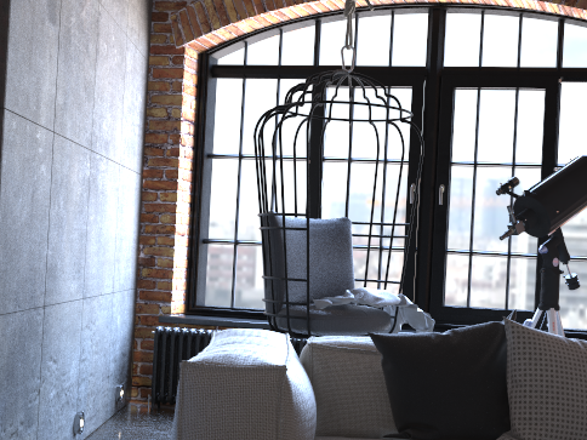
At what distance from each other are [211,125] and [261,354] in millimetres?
4026

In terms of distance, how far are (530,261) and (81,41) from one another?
3966 cm

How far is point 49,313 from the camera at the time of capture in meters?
4.29

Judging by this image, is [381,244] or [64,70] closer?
[64,70]

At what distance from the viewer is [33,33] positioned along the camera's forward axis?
386 centimetres

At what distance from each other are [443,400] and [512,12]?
11.7 ft

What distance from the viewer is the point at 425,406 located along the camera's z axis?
10.2 feet

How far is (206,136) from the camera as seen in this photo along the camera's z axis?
6.65 m

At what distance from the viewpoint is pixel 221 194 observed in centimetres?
4427

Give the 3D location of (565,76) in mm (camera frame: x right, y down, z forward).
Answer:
(1544, -813, 6018)

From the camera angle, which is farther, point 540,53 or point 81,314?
point 540,53

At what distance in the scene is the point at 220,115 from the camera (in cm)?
4436

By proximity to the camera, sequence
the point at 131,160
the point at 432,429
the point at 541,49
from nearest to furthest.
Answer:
the point at 432,429, the point at 131,160, the point at 541,49

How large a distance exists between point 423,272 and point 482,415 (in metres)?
3.11

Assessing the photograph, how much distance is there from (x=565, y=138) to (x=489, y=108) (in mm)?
3332

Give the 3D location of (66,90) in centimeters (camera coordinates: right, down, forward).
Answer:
(-90, -52, 439)

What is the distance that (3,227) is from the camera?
11.8 feet

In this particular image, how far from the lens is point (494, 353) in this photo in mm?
3175

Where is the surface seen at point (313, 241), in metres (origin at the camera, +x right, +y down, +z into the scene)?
(0.09, 0.10, 4.80)

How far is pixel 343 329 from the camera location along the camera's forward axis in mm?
4472

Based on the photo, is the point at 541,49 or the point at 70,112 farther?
the point at 541,49

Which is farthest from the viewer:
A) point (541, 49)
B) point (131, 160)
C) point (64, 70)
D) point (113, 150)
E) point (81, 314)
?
point (541, 49)

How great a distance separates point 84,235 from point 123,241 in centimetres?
103
